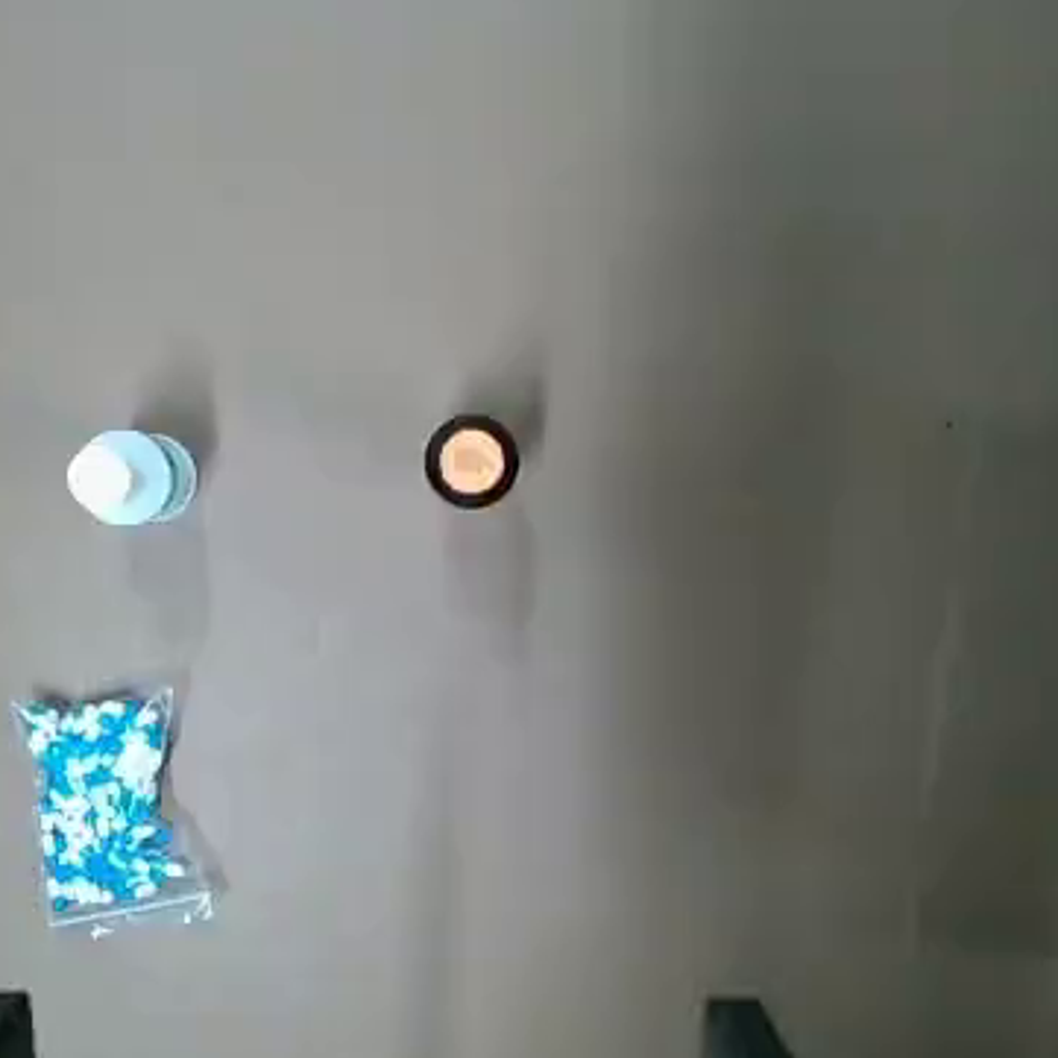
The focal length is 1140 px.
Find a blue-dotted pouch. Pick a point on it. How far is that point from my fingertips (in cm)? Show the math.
Where the fingertips would meet: at (375, 1015), depth ≈ 15.6 cm
Blue-dotted pouch: at (115, 863), depth ≈ 63.3 cm
Ahead = object depth − fingertip depth = 63.3 − 15.6 = 47.7 cm
Right of the fingertips ≈ -17.0 cm
Down from the fingertips ≈ 7.0 cm
Distance = √(ahead² + right² + down²) = √(47.7² + (-17.0)² + 7.0²) = 51.1 cm
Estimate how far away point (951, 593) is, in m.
0.612
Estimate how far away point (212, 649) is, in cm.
62.4
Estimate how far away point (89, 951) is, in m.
0.651
